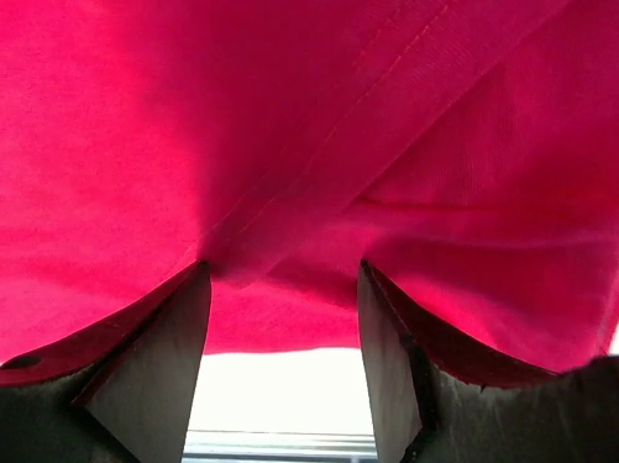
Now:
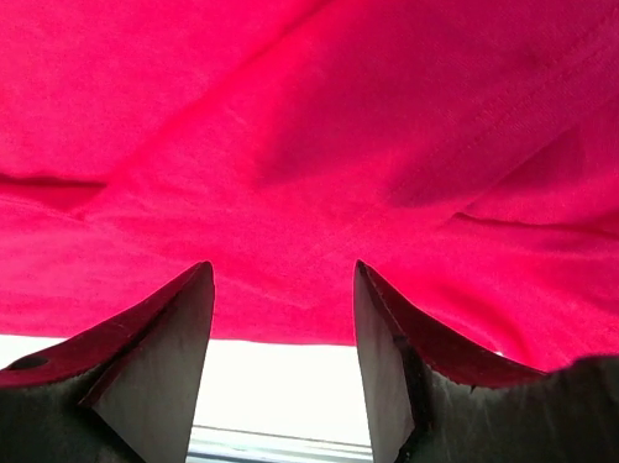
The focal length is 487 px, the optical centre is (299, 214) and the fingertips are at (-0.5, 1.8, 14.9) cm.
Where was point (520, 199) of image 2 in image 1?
[436, 174]
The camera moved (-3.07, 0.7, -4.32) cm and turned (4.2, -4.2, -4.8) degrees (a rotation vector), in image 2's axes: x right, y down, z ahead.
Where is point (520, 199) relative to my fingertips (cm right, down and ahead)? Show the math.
Same point in image 1: (436, 174)
Lens distortion: small
Without the rotation = (436, 174) rotated by (-4.2, 4.2, 4.8) degrees = (476, 223)
Shift in x = 476 - 520 = -44 px
Pixels from centre = 476 - 299 = 177 px
Depth = (focal length * move right - pixels from centre * move ahead) / shift = (487 * (-3.07) - 177 * (-4.32)) / (-44) = (-1495.09 - (-764.64)) / (-44) = -730.45 / (-44) = 16.6 cm
Right of the camera = (x - centre x) * depth / focal length = (520 - 299) * 16.6 / 487 = 7.5 cm
Down from the camera = (y - centre y) * depth / focal length = (199 - 214) * 16.6 / 487 = -0.5 cm
Offset = (right, down, depth) - fingertips = (7.5, -0.5, 16.6) - (-0.5, 1.8, 14.9) = (8.0, -2.3, 1.7) cm
If I closed now, would that point be between the fingertips? no
